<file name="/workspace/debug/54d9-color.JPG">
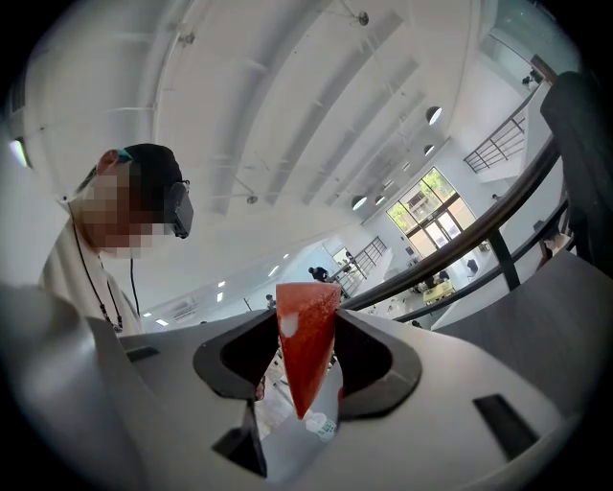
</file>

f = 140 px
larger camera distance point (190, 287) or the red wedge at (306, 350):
point (190, 287)
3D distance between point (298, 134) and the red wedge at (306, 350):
3.0 meters
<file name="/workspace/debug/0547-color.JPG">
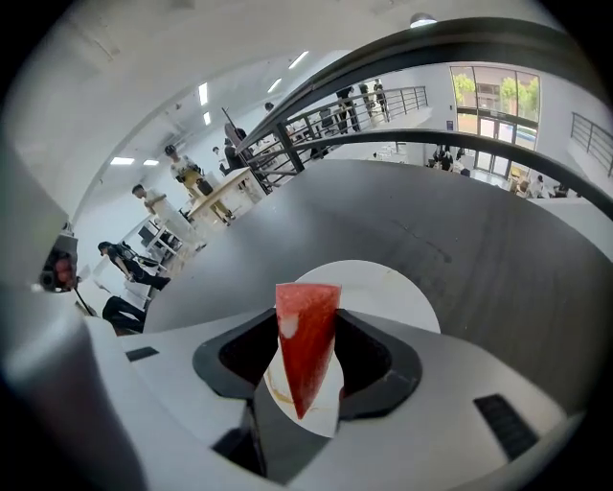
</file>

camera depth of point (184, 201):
4.3 meters
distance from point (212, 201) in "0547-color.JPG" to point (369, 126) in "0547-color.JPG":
3.9 meters
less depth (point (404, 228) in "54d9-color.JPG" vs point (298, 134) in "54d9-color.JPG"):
point (298, 134) in "54d9-color.JPG"
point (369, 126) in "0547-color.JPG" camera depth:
2.9 meters
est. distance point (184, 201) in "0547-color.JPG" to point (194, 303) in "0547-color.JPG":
6.2 meters
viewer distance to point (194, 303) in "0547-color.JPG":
0.2 meters
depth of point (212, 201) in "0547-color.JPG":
1.2 meters
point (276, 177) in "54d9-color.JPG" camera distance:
2.9 meters
